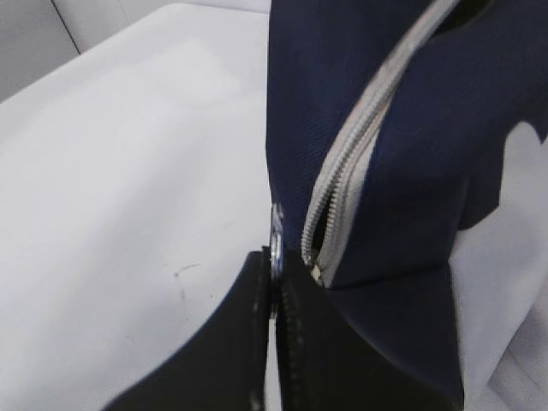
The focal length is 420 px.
**Question:** What is the distance between pixel (257, 129) and pixel (190, 176), measured point to point (m)?
**Answer:** 0.092 meters.

**Question:** distance from pixel (124, 82) to pixel (166, 311) (m)?
**Answer:** 0.383 meters.

**Question:** Where along the depth axis is pixel (36, 124), counting from the camera (m)?
**Answer:** 0.536 meters.

**Question:** Quick one: pixel (124, 82) nearer the lens than pixel (257, 129)? Answer yes or no.
**Answer:** No.

**Question:** Pixel (190, 176) is how far from the camera (m)?
**Answer:** 0.411 meters.

**Question:** Tell me which of pixel (135, 200) and pixel (166, 311) is more distant from the lens.
**Answer:** Pixel (135, 200).

**Question:** Could you estimate how far pixel (106, 170) is from the camera (m)?
**Answer:** 0.441 meters.

